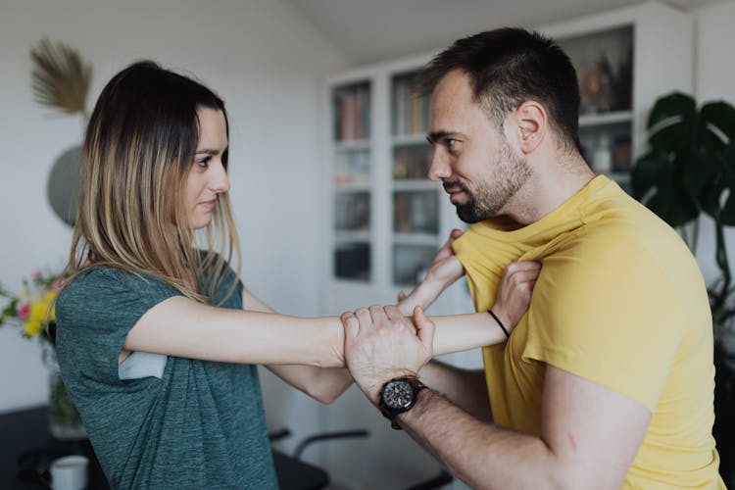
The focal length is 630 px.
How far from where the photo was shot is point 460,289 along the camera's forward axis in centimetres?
316

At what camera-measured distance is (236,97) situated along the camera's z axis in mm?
3555

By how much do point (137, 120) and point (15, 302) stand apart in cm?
132

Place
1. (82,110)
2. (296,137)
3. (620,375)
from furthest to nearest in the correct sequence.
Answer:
1. (296,137)
2. (82,110)
3. (620,375)

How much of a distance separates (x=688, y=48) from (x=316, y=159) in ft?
7.23

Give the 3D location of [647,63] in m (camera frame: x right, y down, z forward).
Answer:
(1.11, -0.72, 2.49)

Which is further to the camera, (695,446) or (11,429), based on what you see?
(11,429)

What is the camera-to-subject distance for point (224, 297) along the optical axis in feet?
4.87

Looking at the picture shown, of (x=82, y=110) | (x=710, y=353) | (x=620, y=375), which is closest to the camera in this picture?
(x=620, y=375)

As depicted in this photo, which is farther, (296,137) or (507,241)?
(296,137)

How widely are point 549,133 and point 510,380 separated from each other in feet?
1.65

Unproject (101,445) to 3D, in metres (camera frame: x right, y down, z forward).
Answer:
(-0.50, 0.37, 1.17)

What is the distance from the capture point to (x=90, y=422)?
116 cm

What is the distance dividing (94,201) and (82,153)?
0.12 meters

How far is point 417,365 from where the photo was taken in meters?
1.22

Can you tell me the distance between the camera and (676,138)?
2377mm

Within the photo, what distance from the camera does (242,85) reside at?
358 centimetres

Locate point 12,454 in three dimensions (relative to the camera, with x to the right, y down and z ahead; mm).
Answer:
(-1172, 690, 2066)

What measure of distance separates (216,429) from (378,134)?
103 inches

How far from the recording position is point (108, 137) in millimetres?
1206

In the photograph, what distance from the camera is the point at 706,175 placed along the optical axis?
2.24m

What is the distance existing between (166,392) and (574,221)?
84 cm

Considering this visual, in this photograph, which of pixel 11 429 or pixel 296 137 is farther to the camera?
pixel 296 137
